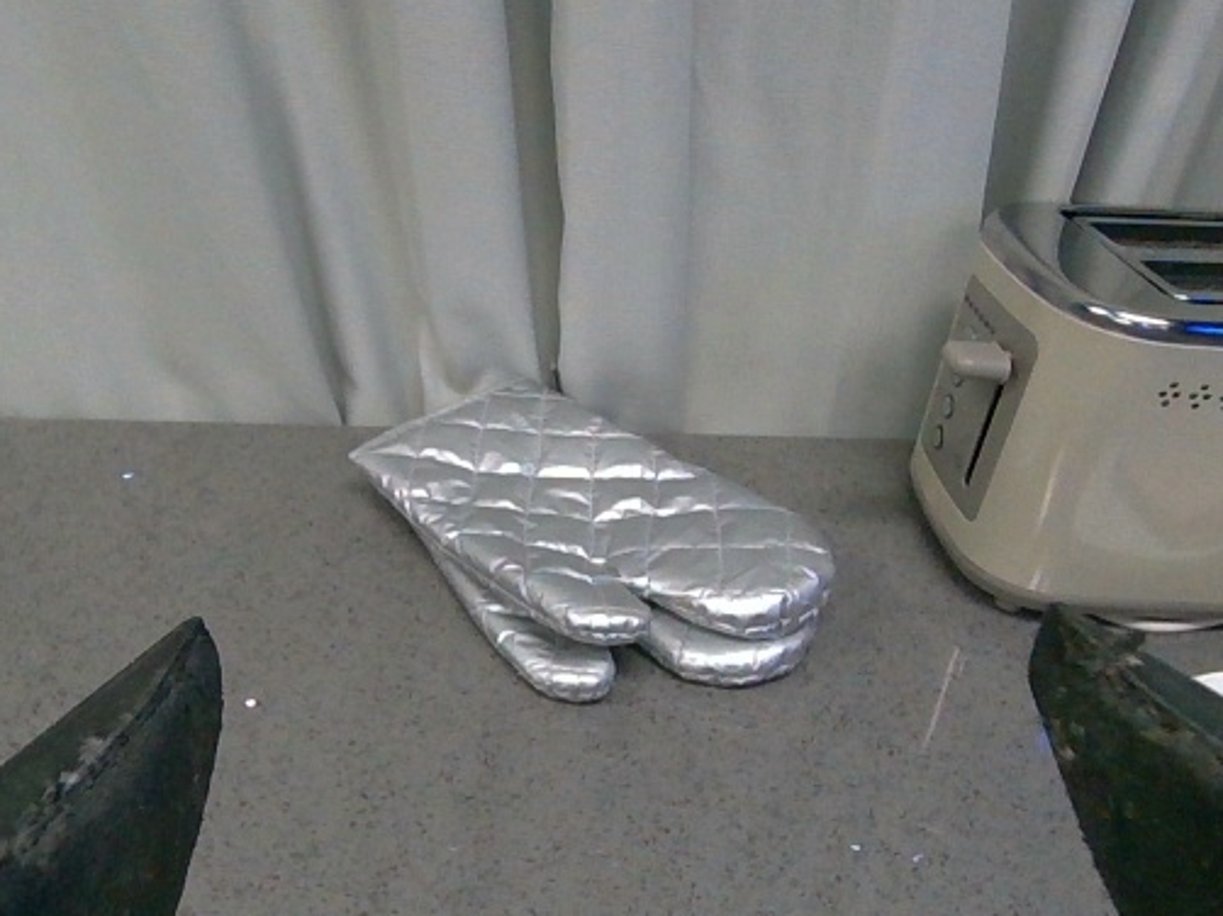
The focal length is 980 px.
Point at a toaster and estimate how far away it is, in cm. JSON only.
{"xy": [1104, 466], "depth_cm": 46.5}
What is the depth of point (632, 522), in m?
0.54
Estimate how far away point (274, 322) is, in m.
0.64
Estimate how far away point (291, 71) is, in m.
0.56
